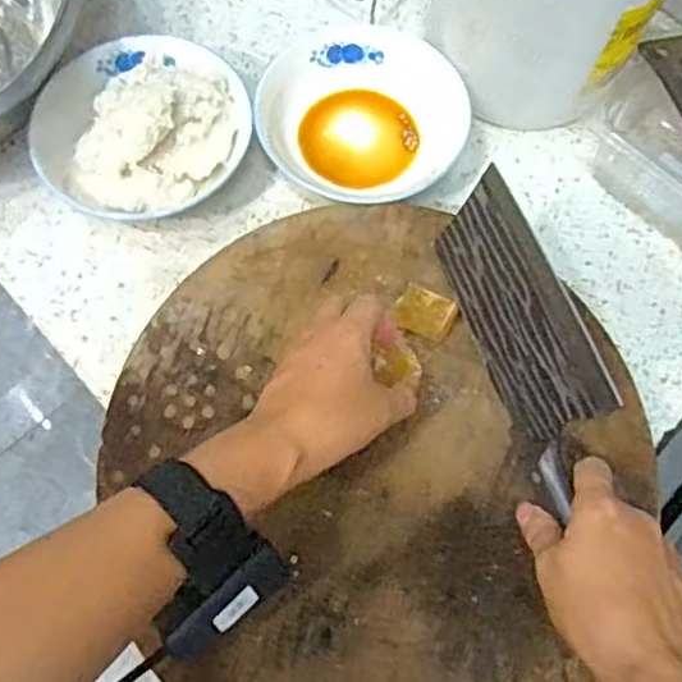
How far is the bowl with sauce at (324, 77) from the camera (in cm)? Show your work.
Opposite edges: (253, 113), (471, 113)
Physical size ~ 19.4 cm
Size in pixels = 471 - 253 = 218 px
Focal length ~ 750 px
Distance from the camera = focal length * physical size / size in pixels = 750 * 19.4 / 218 = 66.7 cm
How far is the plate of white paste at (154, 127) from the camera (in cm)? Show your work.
Opposite edges: (27, 127), (252, 127)
Physical size ~ 19.0 cm
Size in pixels = 252 - 27 = 225 px
Distance from the camera = focal length * physical size / size in pixels = 750 * 19.0 / 225 = 63.3 cm
